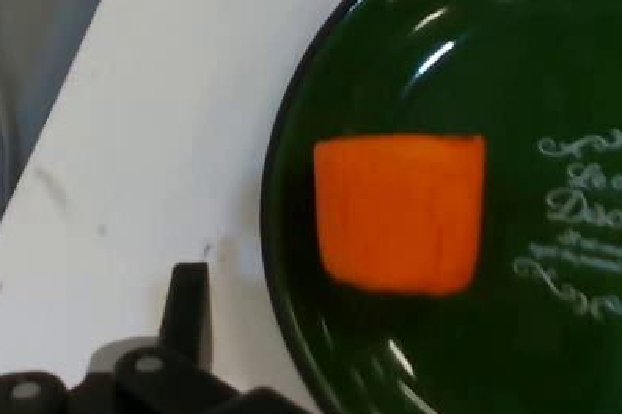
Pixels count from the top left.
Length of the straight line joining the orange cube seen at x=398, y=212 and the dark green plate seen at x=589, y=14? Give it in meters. 0.113 m
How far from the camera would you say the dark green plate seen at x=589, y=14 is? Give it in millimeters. 348 mm
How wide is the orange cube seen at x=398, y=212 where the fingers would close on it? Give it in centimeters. 5.4 cm
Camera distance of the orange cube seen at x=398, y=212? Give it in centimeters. 30.2 cm
